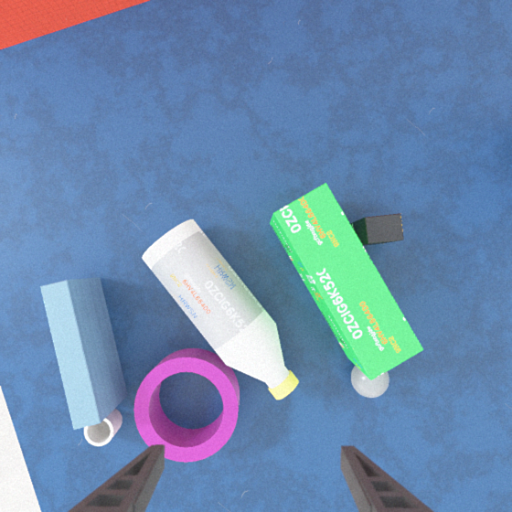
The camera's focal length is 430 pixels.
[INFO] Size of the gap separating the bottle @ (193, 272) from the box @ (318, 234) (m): 0.050 meters
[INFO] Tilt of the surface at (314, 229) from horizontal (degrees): 0°
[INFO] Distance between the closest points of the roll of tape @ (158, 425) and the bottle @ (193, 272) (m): 0.006 meters
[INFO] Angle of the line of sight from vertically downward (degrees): 1°
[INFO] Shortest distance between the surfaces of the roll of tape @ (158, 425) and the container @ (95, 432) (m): 0.030 meters
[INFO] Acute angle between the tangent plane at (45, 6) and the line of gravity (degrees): 0°
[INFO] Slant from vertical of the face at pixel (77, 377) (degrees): 90°
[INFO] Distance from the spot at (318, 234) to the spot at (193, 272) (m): 0.126 meters
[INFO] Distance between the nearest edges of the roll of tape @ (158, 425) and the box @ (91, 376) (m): 0.020 meters
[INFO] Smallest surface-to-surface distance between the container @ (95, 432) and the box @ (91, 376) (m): 0.007 meters
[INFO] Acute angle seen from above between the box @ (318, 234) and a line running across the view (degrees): 60°
